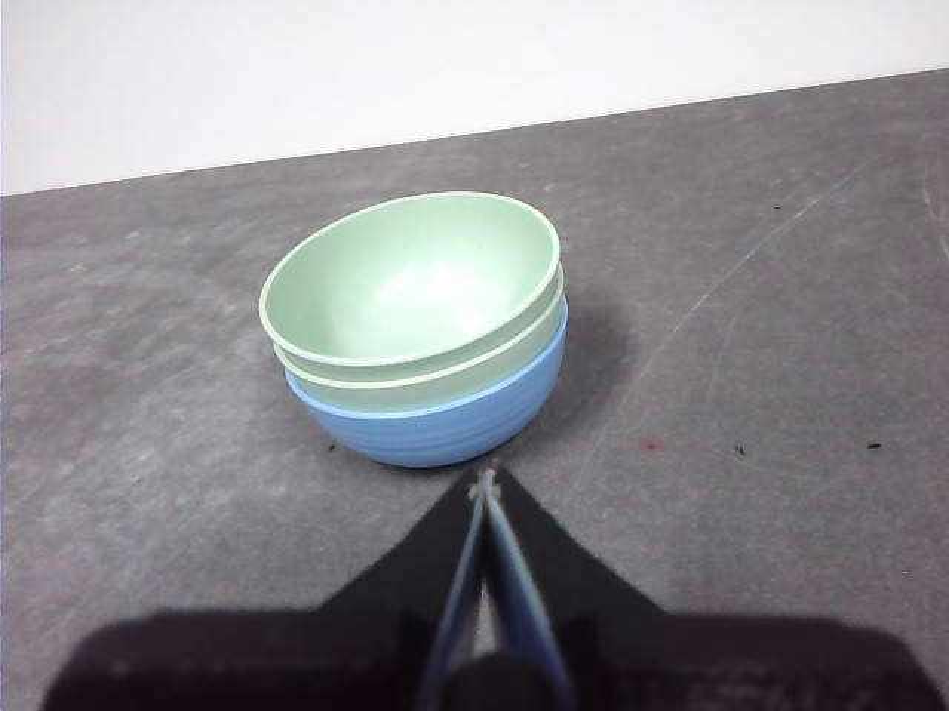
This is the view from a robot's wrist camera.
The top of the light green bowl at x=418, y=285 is nine centimetres above the tabletop.
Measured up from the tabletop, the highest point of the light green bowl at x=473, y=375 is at seven centimetres.
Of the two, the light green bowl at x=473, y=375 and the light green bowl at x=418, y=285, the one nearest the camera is the light green bowl at x=473, y=375.
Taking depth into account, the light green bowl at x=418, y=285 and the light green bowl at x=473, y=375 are twelve centimetres apart.
